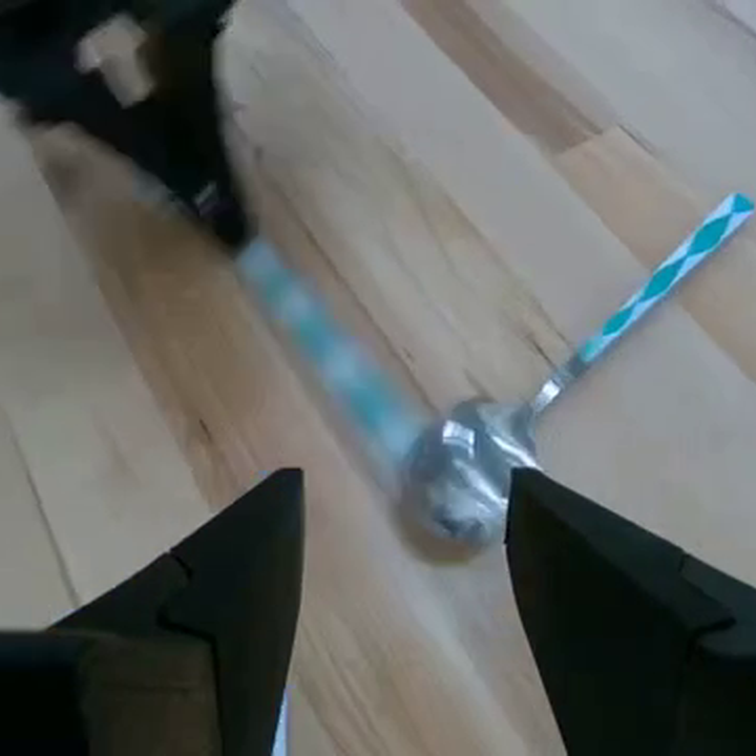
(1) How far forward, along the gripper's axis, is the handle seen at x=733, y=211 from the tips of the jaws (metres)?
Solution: Approx. 0.153m.
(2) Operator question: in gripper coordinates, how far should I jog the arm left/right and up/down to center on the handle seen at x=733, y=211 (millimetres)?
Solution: The gripper should go 128mm right and 27mm up.
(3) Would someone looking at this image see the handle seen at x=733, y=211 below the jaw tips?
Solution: No.
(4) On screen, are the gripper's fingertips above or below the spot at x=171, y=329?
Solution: The gripper's fingertips appear below the spot at x=171, y=329 in the camera image.
